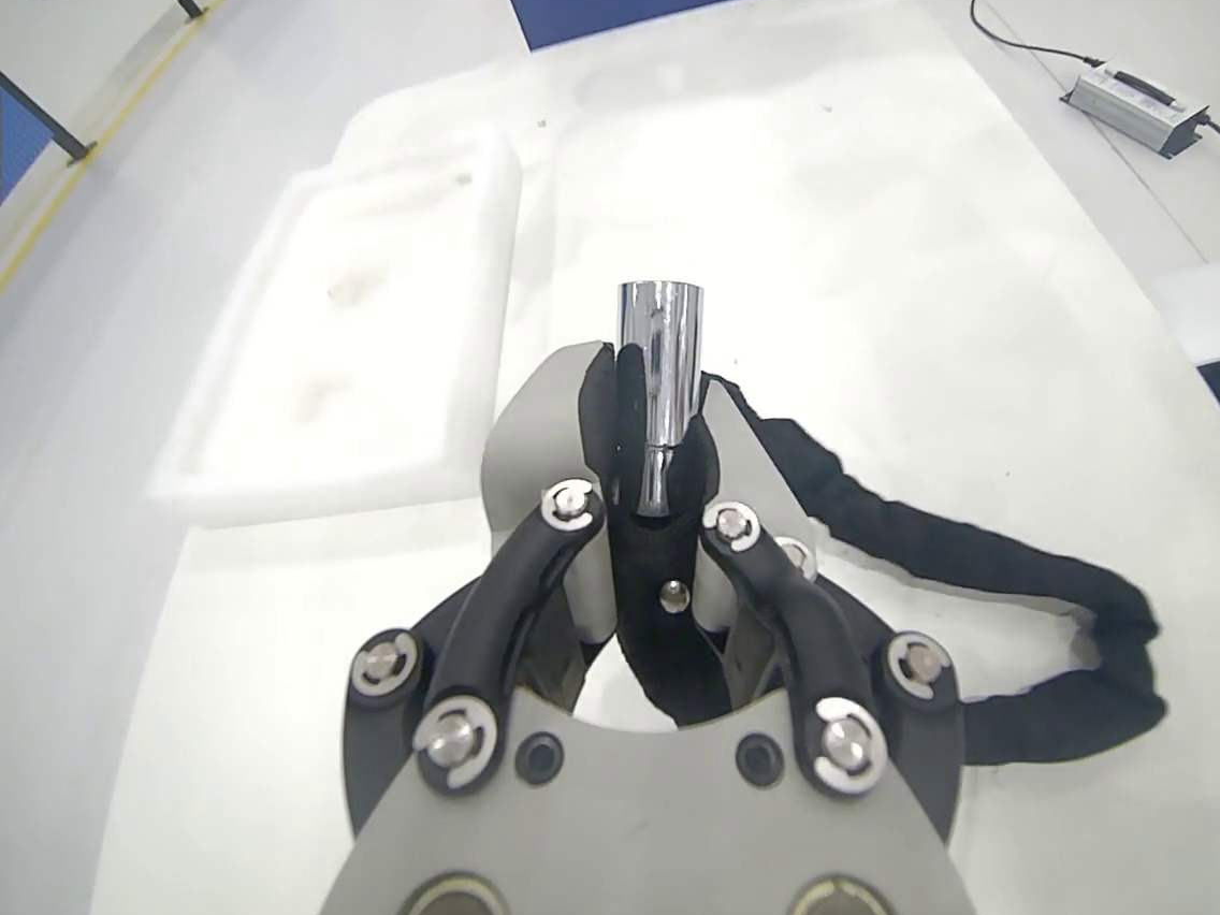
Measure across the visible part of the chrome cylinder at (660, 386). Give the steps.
True span ~ 4.9 cm
Edge pixels: (660, 280), (660, 514)
Span in pixels = 514 - 280 = 234 px
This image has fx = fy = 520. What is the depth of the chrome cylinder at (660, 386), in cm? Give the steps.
Depth = focal length * true span / span in pixels = 520 * 4.9 / 234 = 10.9 cm
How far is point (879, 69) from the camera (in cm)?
41.7
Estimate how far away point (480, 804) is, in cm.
5.5
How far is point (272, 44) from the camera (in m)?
2.43
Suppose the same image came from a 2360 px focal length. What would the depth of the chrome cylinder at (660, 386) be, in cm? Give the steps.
Depth = focal length * true span / span in pixels = 2360 * 4.9 / 234 = 49.4 cm
